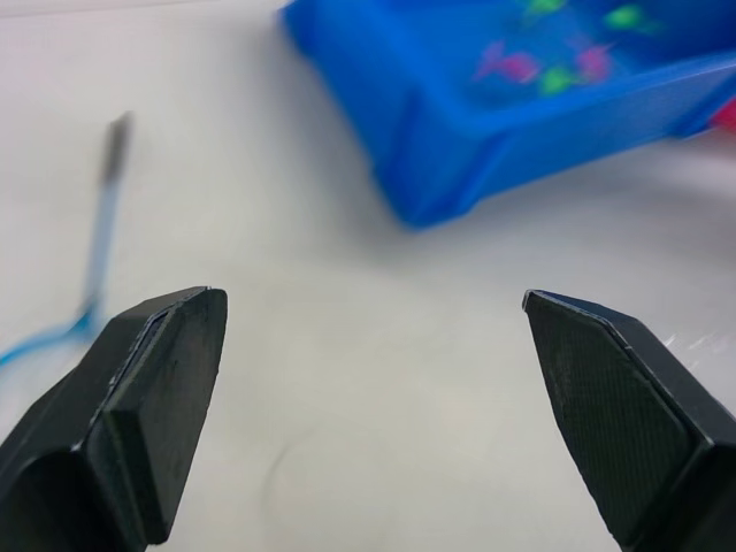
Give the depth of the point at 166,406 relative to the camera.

It's 66 mm away.

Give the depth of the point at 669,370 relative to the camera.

It's 64 mm away.

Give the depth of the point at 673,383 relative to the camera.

It's 62 mm away.

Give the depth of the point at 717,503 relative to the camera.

It's 55 mm away.

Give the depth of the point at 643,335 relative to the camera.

It's 71 mm away.

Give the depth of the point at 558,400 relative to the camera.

It's 86 mm away.

